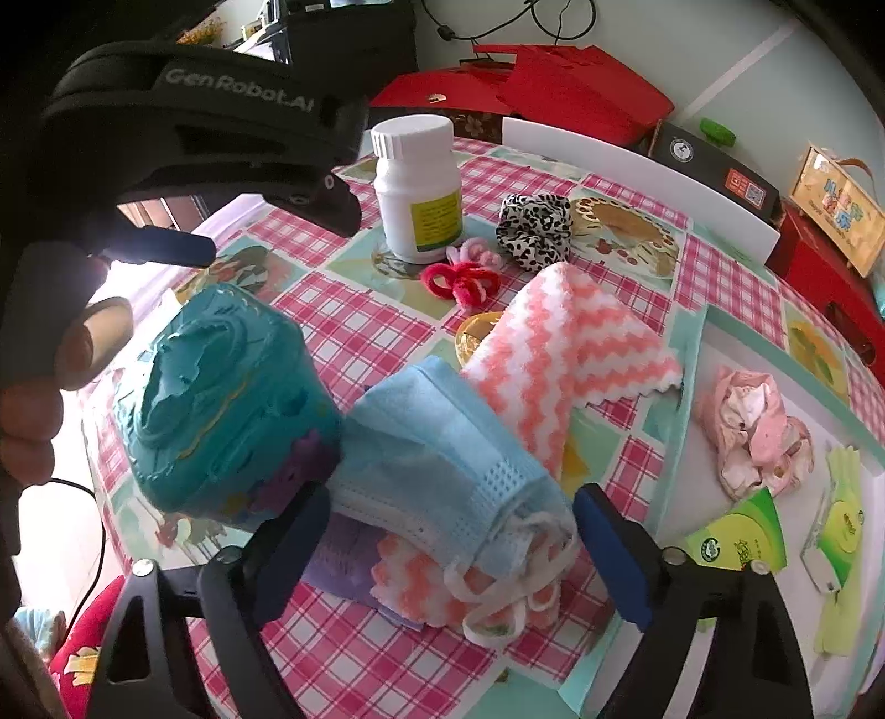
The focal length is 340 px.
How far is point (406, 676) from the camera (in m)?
0.106
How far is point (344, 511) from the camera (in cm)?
11.0
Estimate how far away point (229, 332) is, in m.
0.093
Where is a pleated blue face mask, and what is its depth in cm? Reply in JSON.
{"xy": [431, 468], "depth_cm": 10.7}
